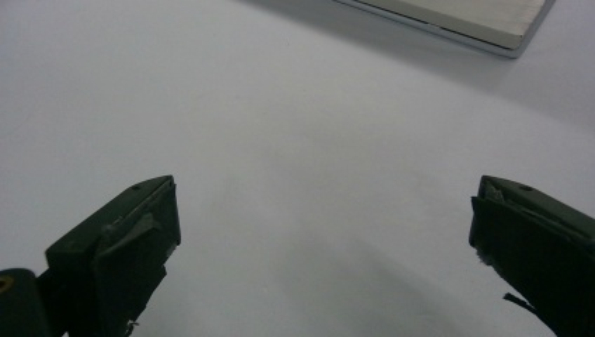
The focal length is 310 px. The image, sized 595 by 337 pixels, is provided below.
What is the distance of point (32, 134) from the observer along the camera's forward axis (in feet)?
0.627

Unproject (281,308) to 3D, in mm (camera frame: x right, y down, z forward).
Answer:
(-6, 58, 125)

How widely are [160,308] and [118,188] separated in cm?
7.2

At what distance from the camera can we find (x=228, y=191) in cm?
15.9

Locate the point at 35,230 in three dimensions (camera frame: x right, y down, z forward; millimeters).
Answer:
(-131, 32, 152)

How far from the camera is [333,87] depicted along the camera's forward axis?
7.85 inches

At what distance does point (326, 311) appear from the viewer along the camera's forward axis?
123 millimetres

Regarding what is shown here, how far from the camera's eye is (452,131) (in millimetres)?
172

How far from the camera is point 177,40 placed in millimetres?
242

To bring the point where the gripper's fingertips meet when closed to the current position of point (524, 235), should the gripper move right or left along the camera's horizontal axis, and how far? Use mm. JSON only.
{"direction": "right", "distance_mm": 45}

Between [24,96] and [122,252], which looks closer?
[122,252]

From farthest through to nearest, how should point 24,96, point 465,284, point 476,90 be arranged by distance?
1. point 24,96
2. point 476,90
3. point 465,284

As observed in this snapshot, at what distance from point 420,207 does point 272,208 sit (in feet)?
0.235

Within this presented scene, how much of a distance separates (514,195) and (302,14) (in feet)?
0.746

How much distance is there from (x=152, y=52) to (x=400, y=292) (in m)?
0.236

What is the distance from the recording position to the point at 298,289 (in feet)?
0.423

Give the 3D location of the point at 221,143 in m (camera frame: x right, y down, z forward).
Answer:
(-0.044, -0.014, 0.178)

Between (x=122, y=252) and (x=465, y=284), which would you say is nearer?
(x=122, y=252)

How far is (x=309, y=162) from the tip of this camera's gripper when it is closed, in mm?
55

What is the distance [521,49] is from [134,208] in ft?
0.792

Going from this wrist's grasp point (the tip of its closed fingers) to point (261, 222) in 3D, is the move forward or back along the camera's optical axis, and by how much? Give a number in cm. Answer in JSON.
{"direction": "forward", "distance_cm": 3.5}

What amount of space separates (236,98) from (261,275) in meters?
0.116

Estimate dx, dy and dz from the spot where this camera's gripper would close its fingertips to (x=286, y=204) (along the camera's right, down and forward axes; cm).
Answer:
(-1.4, 1.1, 4.0)

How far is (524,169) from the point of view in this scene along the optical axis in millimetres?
156

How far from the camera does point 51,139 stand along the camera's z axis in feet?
0.614

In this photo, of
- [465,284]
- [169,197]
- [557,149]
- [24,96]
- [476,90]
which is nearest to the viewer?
[169,197]

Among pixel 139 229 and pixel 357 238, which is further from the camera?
pixel 357 238
